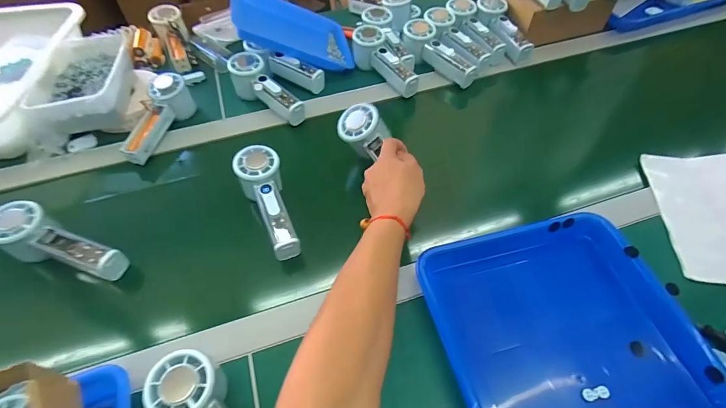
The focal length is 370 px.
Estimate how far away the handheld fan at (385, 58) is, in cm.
64.6
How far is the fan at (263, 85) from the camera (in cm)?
61.0
